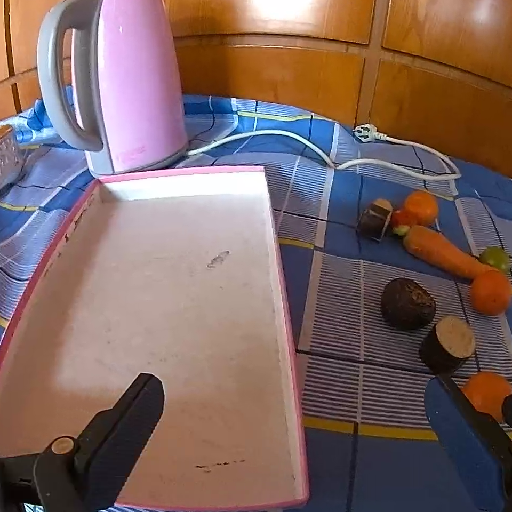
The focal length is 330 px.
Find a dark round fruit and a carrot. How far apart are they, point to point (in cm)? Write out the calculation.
Dark round fruit: pixel (407, 304), depth: about 22.3 cm
Carrot: pixel (443, 251), depth: about 28.0 cm
Offset across the image: about 7.2 cm
Depth offset = 28.0 - 22.3 = 5.7 cm
Distance = sqrt(offset across the image^2 + depth offset^2) = sqrt(7.2^2 + 5.7^2) = 9.2 cm
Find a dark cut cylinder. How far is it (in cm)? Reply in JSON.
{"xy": [448, 345], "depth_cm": 19.3}
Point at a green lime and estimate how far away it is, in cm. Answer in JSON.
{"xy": [494, 260], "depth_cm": 27.7}
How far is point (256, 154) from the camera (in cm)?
37.5
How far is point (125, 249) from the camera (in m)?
0.260
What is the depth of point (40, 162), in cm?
39.5
